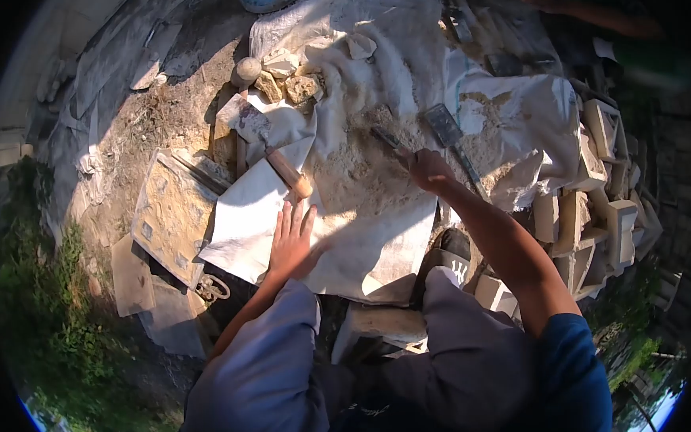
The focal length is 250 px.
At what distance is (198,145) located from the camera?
0.519 m

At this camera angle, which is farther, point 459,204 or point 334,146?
point 334,146

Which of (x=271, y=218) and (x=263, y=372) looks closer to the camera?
(x=263, y=372)

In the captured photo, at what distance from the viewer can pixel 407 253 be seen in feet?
1.823

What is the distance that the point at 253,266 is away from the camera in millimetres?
488

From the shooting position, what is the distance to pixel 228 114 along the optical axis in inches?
16.72

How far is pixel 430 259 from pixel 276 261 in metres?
0.363

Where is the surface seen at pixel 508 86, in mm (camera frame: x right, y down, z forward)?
(421, -340, 464)

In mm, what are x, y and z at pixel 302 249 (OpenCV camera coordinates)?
(-92, 70, 512)

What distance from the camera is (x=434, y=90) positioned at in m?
0.488

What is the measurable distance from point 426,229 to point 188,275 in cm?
55.5

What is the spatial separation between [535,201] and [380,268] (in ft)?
1.663

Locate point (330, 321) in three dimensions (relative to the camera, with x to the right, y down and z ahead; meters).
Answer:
(-0.040, 0.270, 0.583)

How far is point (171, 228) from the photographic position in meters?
0.423

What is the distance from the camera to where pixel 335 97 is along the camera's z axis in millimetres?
498

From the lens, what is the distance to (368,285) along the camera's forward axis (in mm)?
573

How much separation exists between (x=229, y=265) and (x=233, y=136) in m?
0.290

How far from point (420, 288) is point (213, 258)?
481 millimetres

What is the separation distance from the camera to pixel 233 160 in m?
0.512

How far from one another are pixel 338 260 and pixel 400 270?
6.05 inches

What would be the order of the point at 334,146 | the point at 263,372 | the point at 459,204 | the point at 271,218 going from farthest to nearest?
the point at 334,146, the point at 271,218, the point at 459,204, the point at 263,372

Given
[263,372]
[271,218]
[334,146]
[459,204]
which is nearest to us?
[263,372]

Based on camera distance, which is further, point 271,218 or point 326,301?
point 326,301
